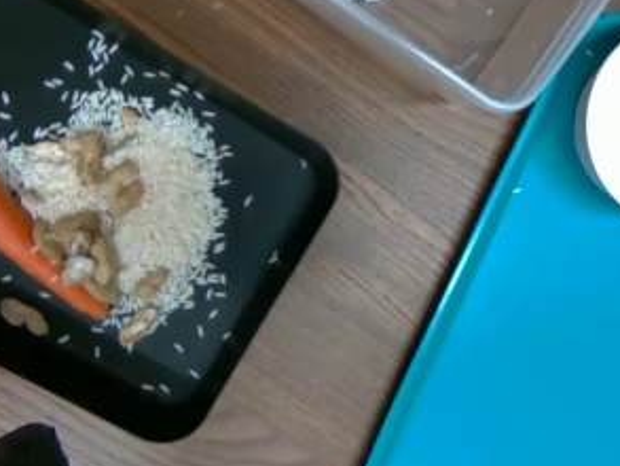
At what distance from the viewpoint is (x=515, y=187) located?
1.372 feet

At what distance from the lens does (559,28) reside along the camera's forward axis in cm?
33.1

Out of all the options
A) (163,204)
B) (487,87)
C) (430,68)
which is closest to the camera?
(430,68)

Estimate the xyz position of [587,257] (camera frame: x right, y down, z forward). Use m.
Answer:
(0.179, 0.016, 0.426)

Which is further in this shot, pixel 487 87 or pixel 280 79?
pixel 280 79

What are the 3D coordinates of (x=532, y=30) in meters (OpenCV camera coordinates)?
(0.125, -0.114, 0.371)

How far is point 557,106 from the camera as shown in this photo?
0.41 metres

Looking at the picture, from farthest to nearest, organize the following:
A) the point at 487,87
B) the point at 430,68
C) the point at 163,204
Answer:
the point at 163,204 > the point at 487,87 > the point at 430,68

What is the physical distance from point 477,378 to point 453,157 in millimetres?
141

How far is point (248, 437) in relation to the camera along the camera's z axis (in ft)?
1.41

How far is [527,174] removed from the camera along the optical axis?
41.9cm

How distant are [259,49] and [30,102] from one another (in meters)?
0.13

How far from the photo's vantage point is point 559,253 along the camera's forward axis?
425mm

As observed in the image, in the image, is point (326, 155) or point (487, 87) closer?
point (487, 87)

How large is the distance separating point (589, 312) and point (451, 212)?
11.4 centimetres

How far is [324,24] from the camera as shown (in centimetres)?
40.8

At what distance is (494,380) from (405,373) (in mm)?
58

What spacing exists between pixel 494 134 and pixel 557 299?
114 mm

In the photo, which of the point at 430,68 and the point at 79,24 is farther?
the point at 79,24

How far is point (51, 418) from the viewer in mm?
424

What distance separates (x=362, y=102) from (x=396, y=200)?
0.06 meters

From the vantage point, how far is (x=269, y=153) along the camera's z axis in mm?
411

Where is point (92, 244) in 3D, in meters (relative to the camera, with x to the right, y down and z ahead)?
(-0.117, 0.006, 0.395)
